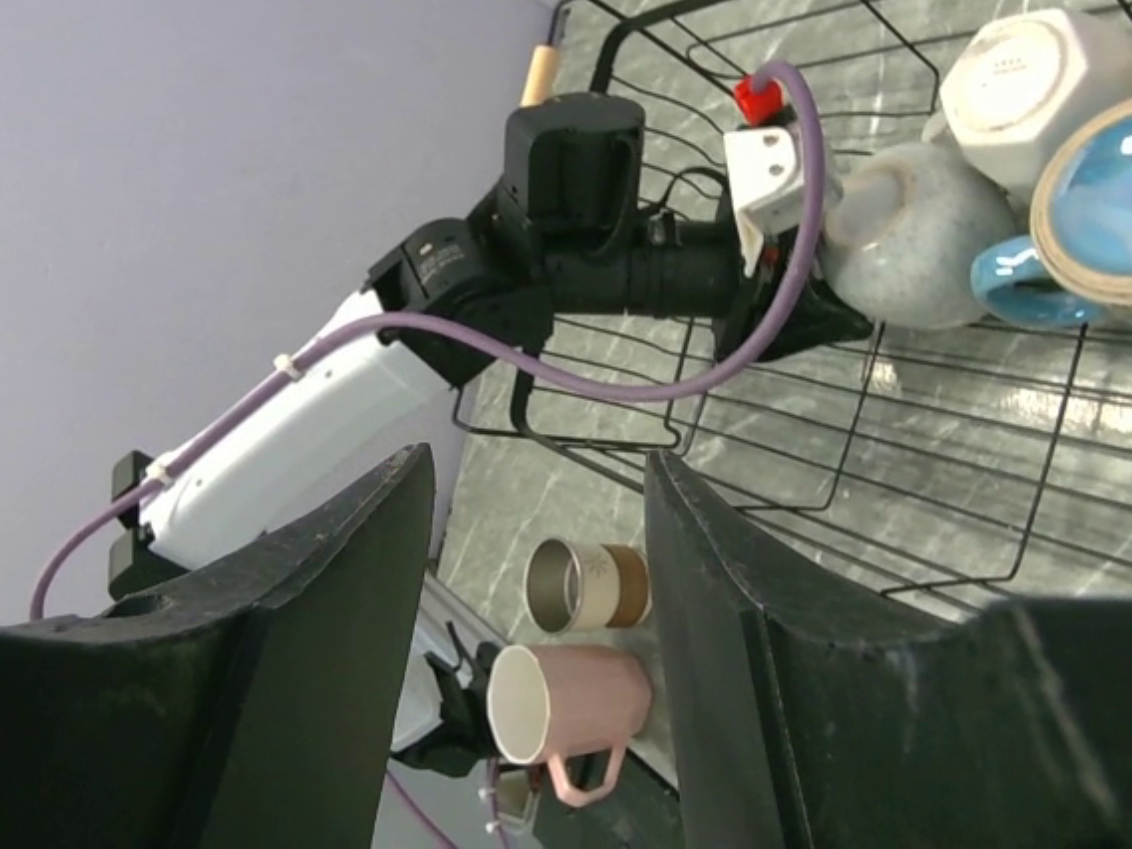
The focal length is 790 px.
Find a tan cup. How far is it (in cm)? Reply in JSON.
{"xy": [580, 588], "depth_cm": 60.2}
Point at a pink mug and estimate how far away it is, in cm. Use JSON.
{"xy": [559, 700], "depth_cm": 56.1}
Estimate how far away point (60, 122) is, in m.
0.717
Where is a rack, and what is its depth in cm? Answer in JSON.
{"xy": [961, 469], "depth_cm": 46.0}
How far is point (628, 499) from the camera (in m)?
0.692
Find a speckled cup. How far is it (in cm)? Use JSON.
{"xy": [913, 220], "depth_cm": 39.5}
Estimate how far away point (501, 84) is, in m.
0.955
